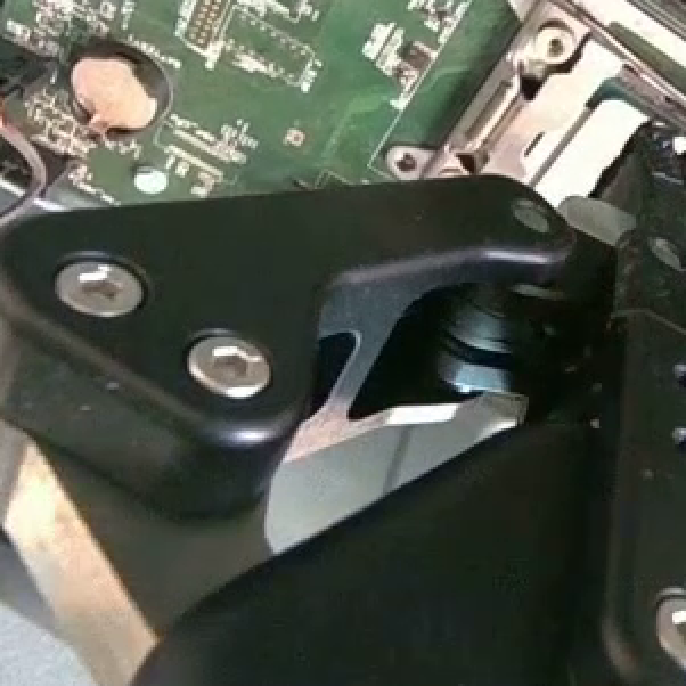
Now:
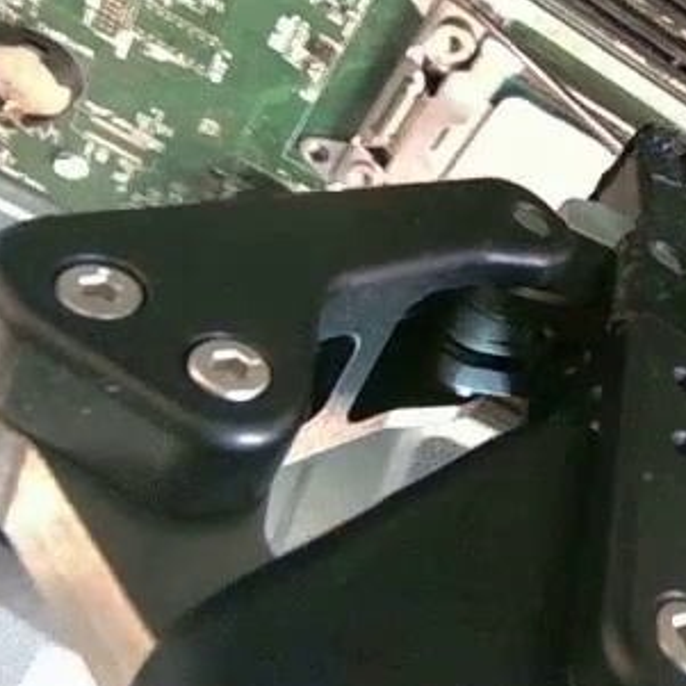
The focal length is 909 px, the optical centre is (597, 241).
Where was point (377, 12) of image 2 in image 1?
[474, 17]
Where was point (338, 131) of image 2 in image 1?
[426, 138]
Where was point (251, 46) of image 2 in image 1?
[344, 55]
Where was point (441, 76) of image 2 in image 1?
[536, 80]
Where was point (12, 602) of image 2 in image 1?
on the gripper
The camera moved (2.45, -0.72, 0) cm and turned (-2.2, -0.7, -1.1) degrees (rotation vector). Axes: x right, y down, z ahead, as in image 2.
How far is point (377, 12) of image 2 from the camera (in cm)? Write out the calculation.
Same point in image 1: (474, 17)
Lens distortion: small
Without the rotation = (474, 17) rotated by (2.2, 0.7, 1.1) degrees = (489, -22)
Shift in x = 489 - 377 = 112 px
Pixels from centre = 489 - 597 = -108 px
Depth = (focal length × move right - pixels from centre × move ahead) / shift = (909 × 2.45 - (-108) × 0) / 112 = (2227.05 - 0) / 112 = 2227.05 / 112 = 19.9 cm
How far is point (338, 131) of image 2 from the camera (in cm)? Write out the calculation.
Same point in image 1: (426, 138)
Lens distortion: small
Without the rotation = (426, 138) rotated by (2.2, 0.7, 1.1) degrees = (439, 100)
Shift in x = 439 - 338 = 101 px
Pixels from centre = 439 - 597 = -158 px
Depth = (focal length × move right - pixels from centre × move ahead) / shift = (909 × 2.45 - (-158) × 0) / 101 = (2227.05 - 0) / 101 = 2227.05 / 101 = 22.1 cm
